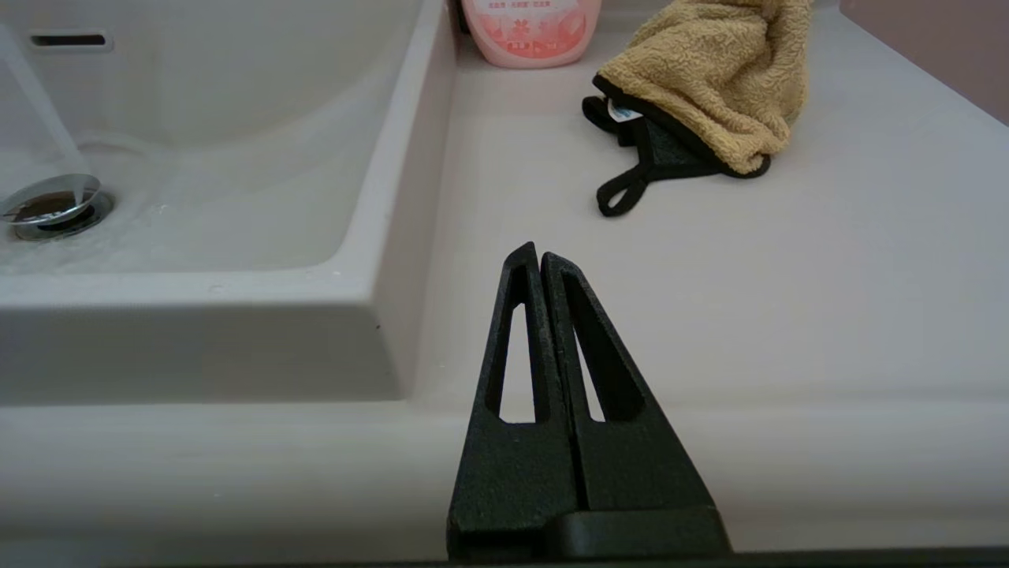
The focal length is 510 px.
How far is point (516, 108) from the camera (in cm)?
37.6
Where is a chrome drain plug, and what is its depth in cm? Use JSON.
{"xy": [61, 206], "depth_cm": 37.3}
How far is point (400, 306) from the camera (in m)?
0.206
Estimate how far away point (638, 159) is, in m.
0.325
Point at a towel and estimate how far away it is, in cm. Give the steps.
Position in the image: (709, 73)
Edges: (599, 88), (807, 88)
Size in the image = 807 − 599 = 208 px
Real size ≈ 12.2 cm
Depth = focal length × real size / size in the image = 510 × 12.2 / 208 = 29.9 cm
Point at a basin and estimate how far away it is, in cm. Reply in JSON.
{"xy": [254, 109], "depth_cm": 40.3}
